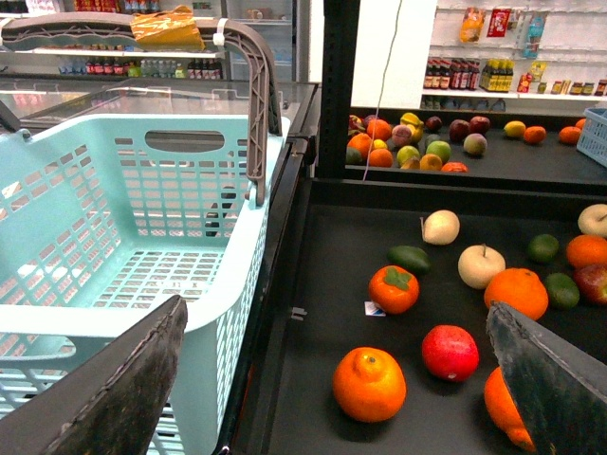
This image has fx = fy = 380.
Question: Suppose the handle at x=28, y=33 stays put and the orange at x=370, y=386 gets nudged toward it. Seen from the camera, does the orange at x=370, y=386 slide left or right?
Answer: left

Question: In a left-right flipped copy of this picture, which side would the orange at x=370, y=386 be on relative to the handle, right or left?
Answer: left

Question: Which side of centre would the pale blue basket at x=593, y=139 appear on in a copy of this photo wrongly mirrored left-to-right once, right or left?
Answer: left

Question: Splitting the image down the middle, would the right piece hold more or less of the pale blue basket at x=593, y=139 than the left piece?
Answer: more

